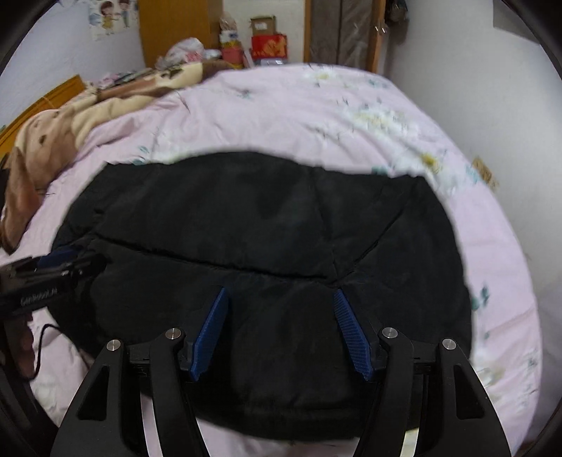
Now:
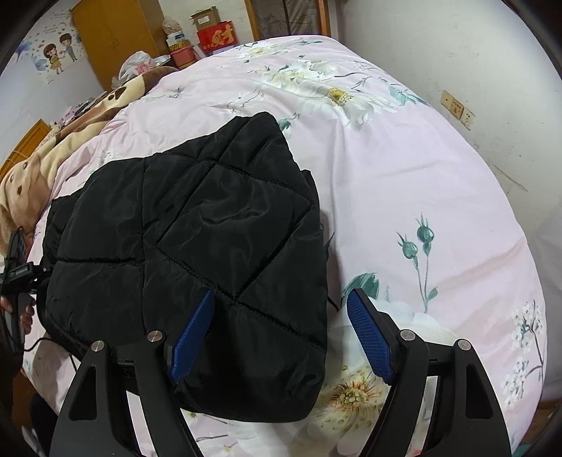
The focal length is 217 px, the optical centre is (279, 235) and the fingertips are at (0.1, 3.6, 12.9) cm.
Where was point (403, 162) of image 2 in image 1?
[476, 236]
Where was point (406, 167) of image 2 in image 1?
[478, 241]
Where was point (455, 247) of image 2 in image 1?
[498, 305]
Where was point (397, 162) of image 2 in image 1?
[473, 236]
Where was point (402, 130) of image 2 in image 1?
[476, 209]
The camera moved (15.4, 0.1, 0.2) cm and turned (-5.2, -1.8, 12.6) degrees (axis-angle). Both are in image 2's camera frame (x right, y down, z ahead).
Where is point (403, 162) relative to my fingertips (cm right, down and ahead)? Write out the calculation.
Same point in image 1: (476, 236)
Lens distortion: too large to triangulate
Depth ≈ 21.3 cm
Right of the camera ≈ 14.5 cm
Down from the camera ≈ -8.6 cm
From the fingertips = (right, down, depth) - fingertips = (14.5, -8.6, 21.3) - (0.1, 3.6, 12.9) = (14.4, -12.2, 8.4) cm
Between the fingers? no
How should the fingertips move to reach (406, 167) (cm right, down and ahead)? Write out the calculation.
Same point in image 1: (478, 241)
Lens distortion: too large to triangulate
Depth ≈ 20.9 cm
Right of the camera ≈ 14.7 cm
Down from the camera ≈ -7.9 cm
From the fingertips = (right, down, depth) - fingertips = (14.7, -7.9, 20.9) - (0.1, 3.6, 12.9) = (14.6, -11.5, 8.0) cm
Between the fingers? no
